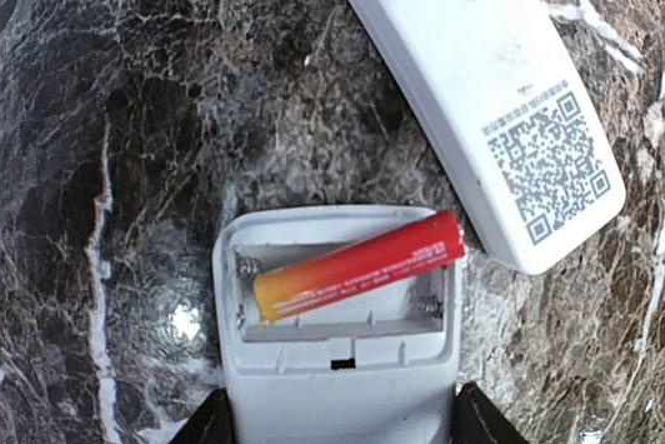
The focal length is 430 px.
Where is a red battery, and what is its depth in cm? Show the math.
Location: (425, 245)
Edge pixels: (258, 302), (461, 233)
Span in the image = √((461 − 258)² + (302 − 233)²) = 214 px
Physical span ≈ 4.4 cm
Depth = focal length × physical span ÷ span in the image = 430 × 4.4 ÷ 214 = 8.8 cm
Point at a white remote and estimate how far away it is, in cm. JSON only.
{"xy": [453, 14], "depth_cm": 8.0}
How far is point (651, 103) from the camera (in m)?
0.11
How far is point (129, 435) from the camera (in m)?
0.10
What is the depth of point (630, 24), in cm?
10.7
